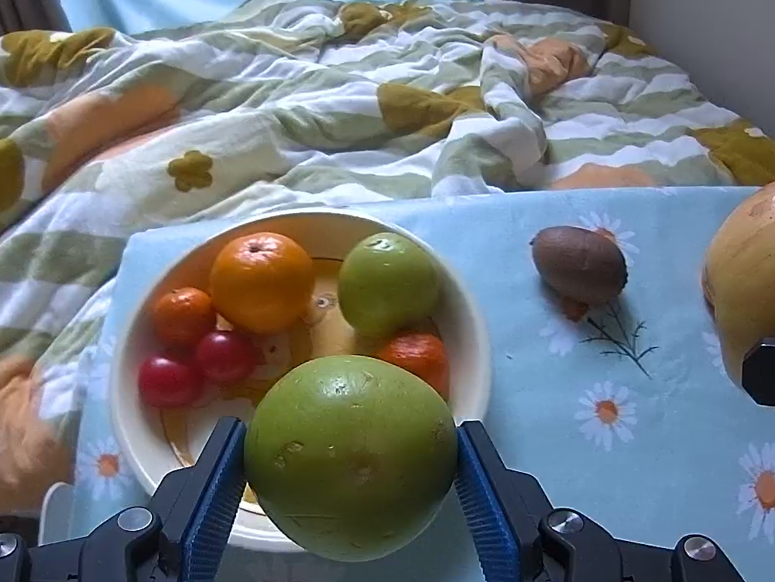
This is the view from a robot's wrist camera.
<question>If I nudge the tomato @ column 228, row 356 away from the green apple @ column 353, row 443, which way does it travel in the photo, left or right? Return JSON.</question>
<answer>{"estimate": "left"}</answer>
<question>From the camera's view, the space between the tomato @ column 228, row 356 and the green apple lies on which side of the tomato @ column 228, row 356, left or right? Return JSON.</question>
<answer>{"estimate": "right"}</answer>
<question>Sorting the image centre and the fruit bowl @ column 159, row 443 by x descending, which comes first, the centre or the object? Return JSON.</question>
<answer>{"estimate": "the centre"}</answer>
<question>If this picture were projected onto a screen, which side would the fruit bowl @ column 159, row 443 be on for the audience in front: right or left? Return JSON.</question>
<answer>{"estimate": "left"}</answer>
